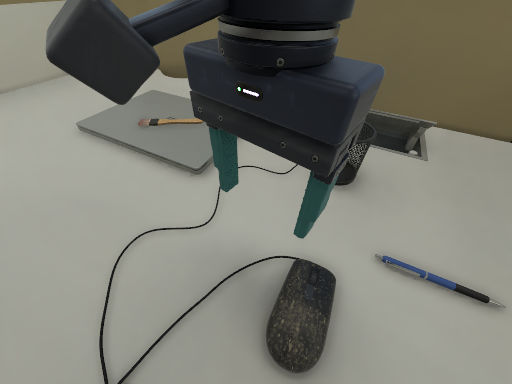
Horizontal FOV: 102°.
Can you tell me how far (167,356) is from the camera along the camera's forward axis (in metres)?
0.21

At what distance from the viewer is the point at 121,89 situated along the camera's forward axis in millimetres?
74

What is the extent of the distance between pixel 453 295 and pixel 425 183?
0.21 m

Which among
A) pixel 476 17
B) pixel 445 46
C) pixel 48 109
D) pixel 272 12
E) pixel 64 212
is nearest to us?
pixel 272 12

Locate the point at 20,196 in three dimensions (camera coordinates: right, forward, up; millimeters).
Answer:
(-396, 352, -8)

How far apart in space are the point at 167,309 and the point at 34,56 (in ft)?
3.10

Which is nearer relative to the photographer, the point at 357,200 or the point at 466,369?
the point at 466,369

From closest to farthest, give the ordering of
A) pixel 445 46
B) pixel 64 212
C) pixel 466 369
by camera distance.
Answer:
pixel 466 369 → pixel 64 212 → pixel 445 46

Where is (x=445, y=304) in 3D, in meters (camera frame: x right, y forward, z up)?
(0.224, 0.248, -0.133)

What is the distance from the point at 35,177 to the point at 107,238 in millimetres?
230

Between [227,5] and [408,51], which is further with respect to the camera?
[408,51]

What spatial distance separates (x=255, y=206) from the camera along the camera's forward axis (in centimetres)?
34.7

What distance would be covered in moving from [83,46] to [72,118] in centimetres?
65.7

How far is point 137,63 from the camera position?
0.07m

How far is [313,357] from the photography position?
19.0 cm

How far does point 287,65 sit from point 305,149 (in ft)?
0.14

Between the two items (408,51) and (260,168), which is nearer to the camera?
(260,168)

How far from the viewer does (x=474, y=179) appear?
406 millimetres

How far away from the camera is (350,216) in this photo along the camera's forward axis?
1.105 feet

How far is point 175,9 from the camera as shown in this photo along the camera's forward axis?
75 millimetres

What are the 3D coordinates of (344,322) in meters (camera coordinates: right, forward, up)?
(0.098, 0.233, -0.145)

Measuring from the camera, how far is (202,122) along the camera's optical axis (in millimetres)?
498

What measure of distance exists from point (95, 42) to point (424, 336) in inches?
13.57
